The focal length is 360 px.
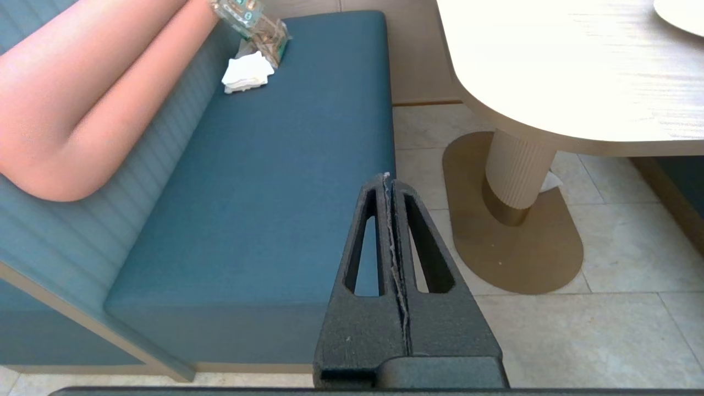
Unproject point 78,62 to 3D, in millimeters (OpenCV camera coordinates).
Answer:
(-427, -218, 557)

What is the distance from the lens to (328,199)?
0.692m

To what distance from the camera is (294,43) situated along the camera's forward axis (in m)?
1.194

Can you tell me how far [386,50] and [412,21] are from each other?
0.400 meters

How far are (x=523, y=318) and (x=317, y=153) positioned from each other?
725 mm

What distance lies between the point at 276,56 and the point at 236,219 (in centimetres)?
65.0

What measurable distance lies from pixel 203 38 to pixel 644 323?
139.1cm

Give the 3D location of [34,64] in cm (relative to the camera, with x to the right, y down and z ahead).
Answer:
(-44.0, -19.0, 49.5)

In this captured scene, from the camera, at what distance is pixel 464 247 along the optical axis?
1.148m

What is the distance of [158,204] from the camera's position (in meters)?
0.727

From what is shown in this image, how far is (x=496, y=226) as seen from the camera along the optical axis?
1191 mm

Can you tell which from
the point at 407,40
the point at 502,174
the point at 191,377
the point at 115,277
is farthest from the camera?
the point at 407,40

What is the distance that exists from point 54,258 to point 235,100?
0.595 m

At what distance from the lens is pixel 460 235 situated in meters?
1.180

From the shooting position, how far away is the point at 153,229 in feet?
2.238

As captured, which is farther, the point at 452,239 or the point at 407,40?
the point at 407,40

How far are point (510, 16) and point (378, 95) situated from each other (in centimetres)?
42.9

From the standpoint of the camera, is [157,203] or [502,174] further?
[502,174]

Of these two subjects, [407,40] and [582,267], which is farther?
[407,40]

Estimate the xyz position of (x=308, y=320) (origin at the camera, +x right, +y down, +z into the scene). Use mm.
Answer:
(-74, 198, 598)

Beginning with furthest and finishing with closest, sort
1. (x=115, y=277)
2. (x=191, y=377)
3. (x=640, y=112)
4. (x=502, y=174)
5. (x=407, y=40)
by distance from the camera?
(x=407, y=40) → (x=502, y=174) → (x=191, y=377) → (x=115, y=277) → (x=640, y=112)

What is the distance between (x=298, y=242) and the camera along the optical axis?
0.629 meters

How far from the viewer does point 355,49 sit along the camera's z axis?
3.674 ft
